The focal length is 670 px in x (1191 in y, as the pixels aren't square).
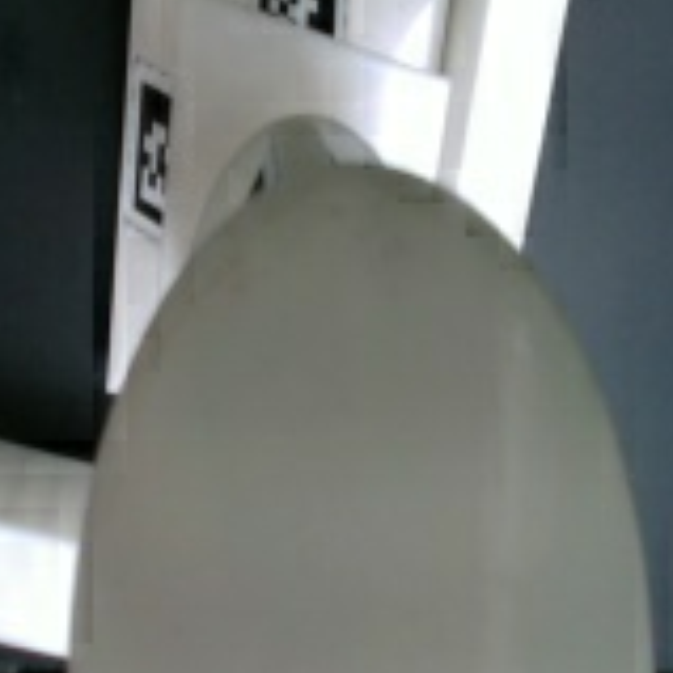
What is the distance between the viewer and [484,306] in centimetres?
7.8

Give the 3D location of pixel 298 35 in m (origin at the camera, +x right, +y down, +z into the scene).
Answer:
(-0.010, -0.042, 0.169)

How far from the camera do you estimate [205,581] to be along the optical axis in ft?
0.229

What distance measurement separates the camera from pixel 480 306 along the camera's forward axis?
7.8 centimetres

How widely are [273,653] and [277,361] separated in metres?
0.018

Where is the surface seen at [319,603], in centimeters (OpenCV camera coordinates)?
(-0.2, 1.6, 7.0)

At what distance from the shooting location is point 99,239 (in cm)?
19.5

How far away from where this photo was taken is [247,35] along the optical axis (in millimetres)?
168

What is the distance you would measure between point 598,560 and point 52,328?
0.167 m

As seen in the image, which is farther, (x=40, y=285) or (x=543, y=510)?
(x=40, y=285)

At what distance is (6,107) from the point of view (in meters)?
0.184

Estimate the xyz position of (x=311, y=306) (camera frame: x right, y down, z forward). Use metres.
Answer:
(-0.003, -0.002, 0.076)

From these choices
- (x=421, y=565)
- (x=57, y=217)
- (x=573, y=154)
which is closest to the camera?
(x=421, y=565)

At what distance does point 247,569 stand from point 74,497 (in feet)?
0.457

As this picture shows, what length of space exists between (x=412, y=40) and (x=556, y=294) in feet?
0.238

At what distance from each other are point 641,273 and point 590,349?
0.021m

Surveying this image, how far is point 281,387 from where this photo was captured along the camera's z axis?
0.243ft

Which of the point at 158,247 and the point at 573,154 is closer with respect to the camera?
the point at 158,247

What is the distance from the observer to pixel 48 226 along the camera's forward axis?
19.2 centimetres

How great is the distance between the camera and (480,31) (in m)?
0.175

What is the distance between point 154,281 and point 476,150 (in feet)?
0.296

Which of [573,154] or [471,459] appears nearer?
[471,459]

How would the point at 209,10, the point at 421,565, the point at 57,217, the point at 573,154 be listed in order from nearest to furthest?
the point at 421,565
the point at 209,10
the point at 57,217
the point at 573,154
